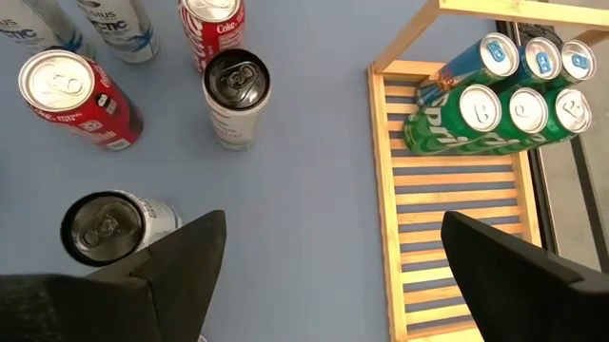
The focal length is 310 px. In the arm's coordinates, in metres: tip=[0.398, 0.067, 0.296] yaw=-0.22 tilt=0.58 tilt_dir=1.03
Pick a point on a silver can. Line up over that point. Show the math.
Silver can: pixel (235, 77)
Going straight down, the gripper lands at: (268, 230)
Offset right in the image ≈ -0.043 m
Offset up in the image ≈ 0.124 m
Image right, in the arm's axes = (cos(yaw), sin(yaw)) = (cos(-0.22), sin(-0.22)) = (0.976, -0.218)
Image up, in the arm's axes = (-sin(yaw), cos(yaw)) = (0.218, 0.976)
Move = offset right × image right + offset up × image up = -0.043 × (0.976, -0.218) + 0.124 × (0.218, 0.976) = (-0.015, 0.130) m
Target = tip + move = (0.398, 0.067) + (-0.015, 0.130) = (0.383, 0.197) m
Length of the move = √((-0.015)² + 0.130²) = 0.131 m
Already lined up (within 0.02 m)? 0.131 ≥ 0.02, so no
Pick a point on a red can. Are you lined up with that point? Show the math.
Red can: pixel (212, 17)
Going straight down, the gripper lands at: (268, 230)
Offset right in the image ≈ -0.068 m
Offset up in the image ≈ 0.193 m
Image right, in the arm's axes = (cos(yaw), sin(yaw)) = (cos(-0.22), sin(-0.22)) = (0.976, -0.218)
Image up, in the arm's axes = (-sin(yaw), cos(yaw)) = (0.218, 0.976)
Move = offset right × image right + offset up × image up = -0.068 × (0.976, -0.218) + 0.193 × (0.218, 0.976) = (-0.024, 0.203) m
Target = tip + move = (0.398, 0.067) + (-0.024, 0.203) = (0.374, 0.270) m
Length of the move = √((-0.024)² + 0.203²) = 0.204 m
Lined up (within 0.02 m)? 0.204 ≥ 0.02, so no
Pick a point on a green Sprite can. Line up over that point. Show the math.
Green Sprite can: pixel (461, 115)
Going straight down, the gripper lands at: (268, 230)
Offset right in the image ≈ 0.195 m
Offset up in the image ≈ 0.122 m
Image right, in the arm's axes = (cos(yaw), sin(yaw)) = (cos(-0.22), sin(-0.22)) = (0.976, -0.218)
Image up, in the arm's axes = (-sin(yaw), cos(yaw)) = (0.218, 0.976)
Move = offset right × image right + offset up × image up = 0.195 × (0.976, -0.218) + 0.122 × (0.218, 0.976) = (0.217, 0.077) m
Target = tip + move = (0.398, 0.067) + (0.217, 0.077) = (0.615, 0.144) m
Length of the move = √(0.217² + 0.077²) = 0.230 m
Already lined up (within 0.02 m)? 0.230 ≥ 0.02, so no
